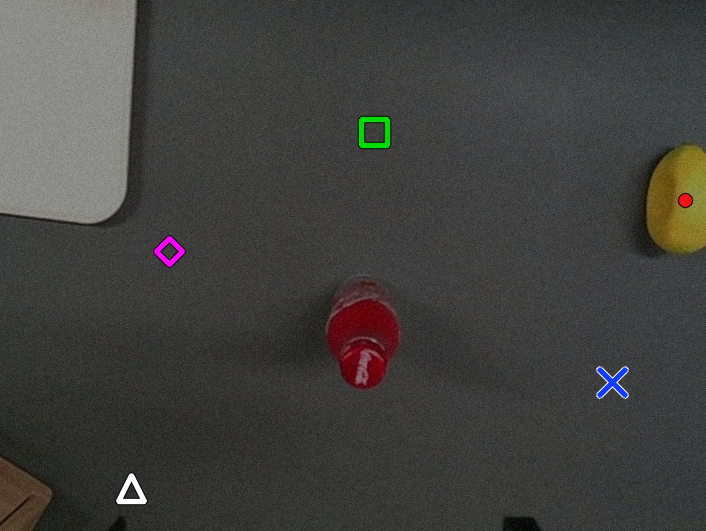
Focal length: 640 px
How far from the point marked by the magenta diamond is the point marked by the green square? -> approx 8.0 in
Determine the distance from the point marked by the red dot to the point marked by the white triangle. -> It comes to 21.2 in.
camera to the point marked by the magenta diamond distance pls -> Roughly 21.7 in from the viewpoint.
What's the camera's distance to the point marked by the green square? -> The camera is 21.1 in from the point marked by the green square.
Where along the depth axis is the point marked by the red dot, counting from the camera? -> Approximately 19.4 in.
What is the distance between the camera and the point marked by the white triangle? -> Roughly 22.9 in from the viewpoint.
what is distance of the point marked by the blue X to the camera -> 22.2 in or so.
